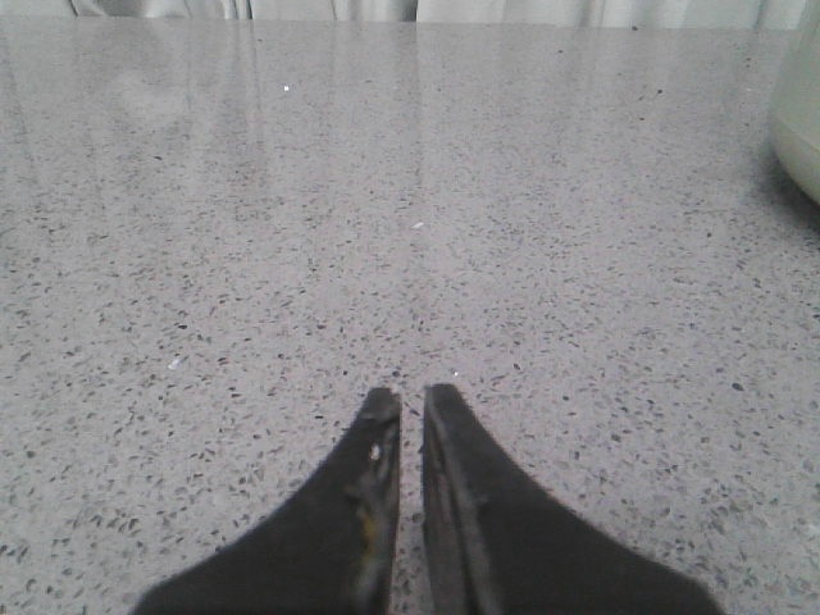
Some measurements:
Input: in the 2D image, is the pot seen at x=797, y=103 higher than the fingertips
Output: yes
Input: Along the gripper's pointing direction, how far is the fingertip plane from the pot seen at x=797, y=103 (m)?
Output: 0.173 m
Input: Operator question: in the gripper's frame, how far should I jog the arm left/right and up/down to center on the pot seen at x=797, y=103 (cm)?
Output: 16.2 cm right, 4.9 cm up
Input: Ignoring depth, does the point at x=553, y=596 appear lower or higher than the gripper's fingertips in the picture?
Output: lower
